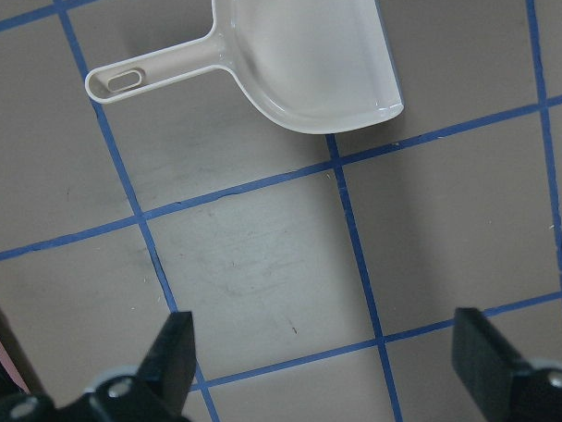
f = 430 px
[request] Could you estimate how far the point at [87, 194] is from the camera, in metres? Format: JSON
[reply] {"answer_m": 0.508}
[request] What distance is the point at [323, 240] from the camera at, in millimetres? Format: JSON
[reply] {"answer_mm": 520}
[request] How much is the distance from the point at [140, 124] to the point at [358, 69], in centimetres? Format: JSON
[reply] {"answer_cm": 24.8}
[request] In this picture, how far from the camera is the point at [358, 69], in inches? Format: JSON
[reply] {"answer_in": 18.4}
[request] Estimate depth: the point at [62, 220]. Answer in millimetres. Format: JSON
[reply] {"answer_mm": 517}
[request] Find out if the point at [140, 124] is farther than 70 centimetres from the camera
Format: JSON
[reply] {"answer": false}
